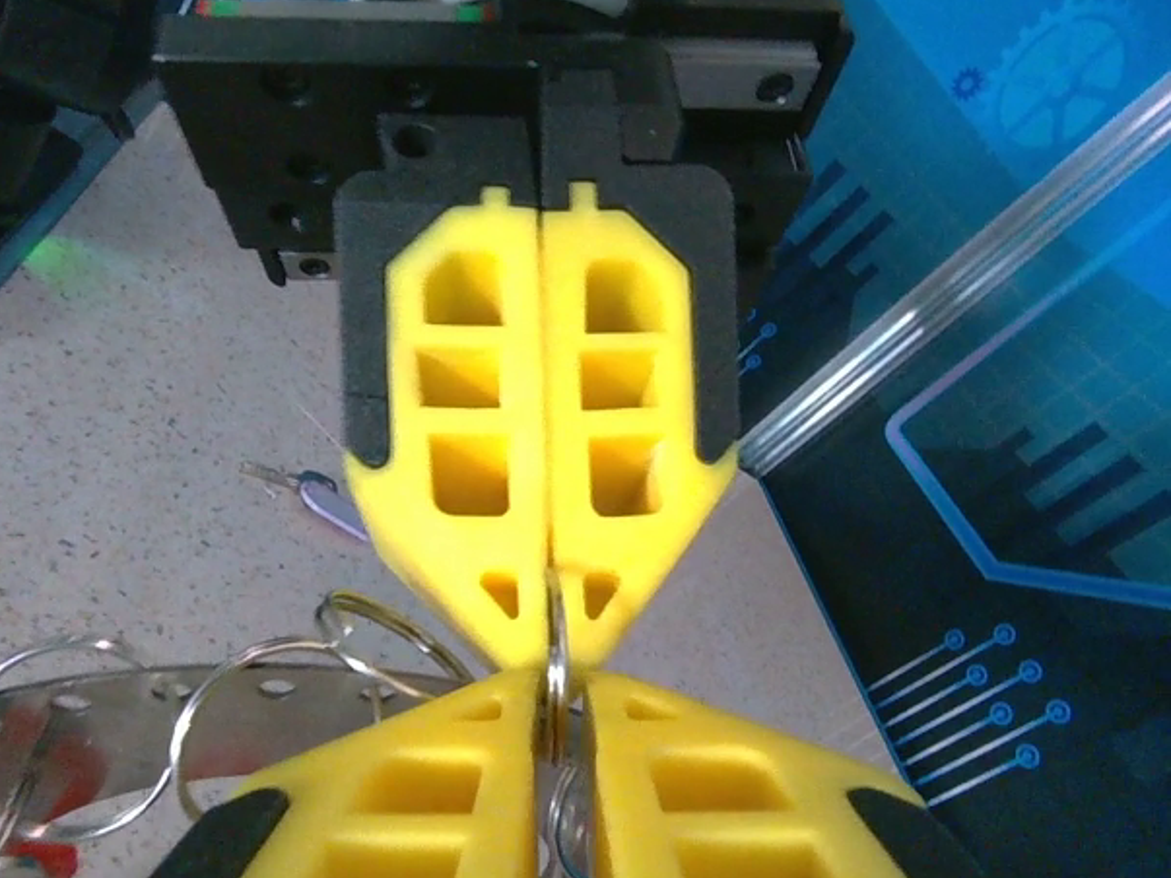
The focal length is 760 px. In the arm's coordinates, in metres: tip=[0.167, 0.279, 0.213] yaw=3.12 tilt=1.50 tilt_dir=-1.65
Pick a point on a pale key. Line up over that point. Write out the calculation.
Pale key: at (327, 502)
Going straight down, the gripper lands: below the image
Gap right in the image ≈ 0.013 m
Gap up in the image ≈ 0.245 m
Image right, in the arm's axes = (cos(yaw), sin(yaw)) = (cos(3.12), sin(3.12)) = (-1.000, 0.022)
Image up, in the arm's axes = (-sin(yaw), cos(yaw)) = (-0.022, -1.000)
Move = gap right × image right + gap up × image up = 0.013 × (-1.000, 0.022) + 0.245 × (-0.022, -1.000) = (-0.018, -0.245) m
Goal = tip + move = (0.167, 0.279) + (-0.018, -0.245) = (0.149, 0.034) m
Distance to move = √((-0.018)² + (-0.245)²) = 0.246 m
Already lined up (within 0.02 m)? 0.246 ≥ 0.02, so no
